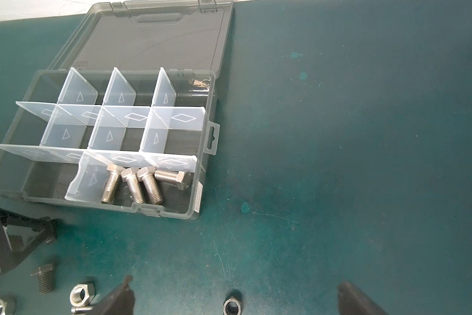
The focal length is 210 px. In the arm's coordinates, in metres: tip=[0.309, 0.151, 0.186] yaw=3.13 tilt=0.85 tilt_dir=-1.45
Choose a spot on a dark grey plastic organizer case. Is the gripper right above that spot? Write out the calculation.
Dark grey plastic organizer case: at (129, 116)
Where the gripper would land: (252, 273)
Gap right in the image ≈ -0.172 m
Gap up in the image ≈ 0.202 m
Image right, in the arm's axes = (cos(yaw), sin(yaw)) = (cos(3.13), sin(3.13)) = (-1.000, 0.012)
Image up, in the arm's axes = (-sin(yaw), cos(yaw)) = (-0.012, -1.000)
Move = gap right * image right + gap up * image up = -0.172 * (-1.000, 0.012) + 0.202 * (-0.012, -1.000) = (0.170, -0.204) m
Target = tip + move = (0.309, 0.151) + (0.170, -0.204) = (0.479, -0.053) m
Distance to move = sqrt(0.170^2 + (-0.204)^2) = 0.266 m
Lined up (within 0.02 m)? 0.266 >= 0.02, so no
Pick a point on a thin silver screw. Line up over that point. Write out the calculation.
Thin silver screw: at (145, 173)
Where the gripper would land: (252, 273)
Gap right in the image ≈ -0.141 m
Gap up in the image ≈ 0.121 m
Image right, in the arm's axes = (cos(yaw), sin(yaw)) = (cos(3.13), sin(3.13)) = (-1.000, 0.012)
Image up, in the arm's axes = (-sin(yaw), cos(yaw)) = (-0.012, -1.000)
Move = gap right * image right + gap up * image up = -0.141 * (-1.000, 0.012) + 0.121 * (-0.012, -1.000) = (0.140, -0.123) m
Target = tip + move = (0.309, 0.151) + (0.140, -0.123) = (0.449, 0.028) m
Distance to move = sqrt(0.140^2 + (-0.123)^2) = 0.186 m
Lined up before moving (within 0.02 m)? 0.186 >= 0.02, so no
